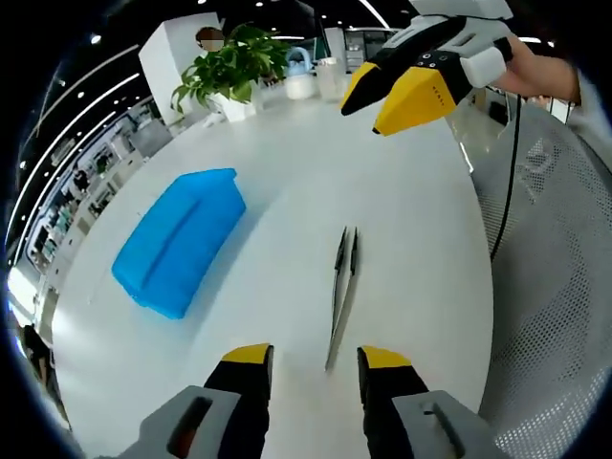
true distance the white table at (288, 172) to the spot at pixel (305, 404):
262 mm.
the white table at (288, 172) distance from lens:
261 mm.
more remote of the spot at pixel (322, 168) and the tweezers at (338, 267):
The spot at pixel (322, 168).
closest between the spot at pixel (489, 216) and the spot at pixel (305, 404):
The spot at pixel (305, 404).
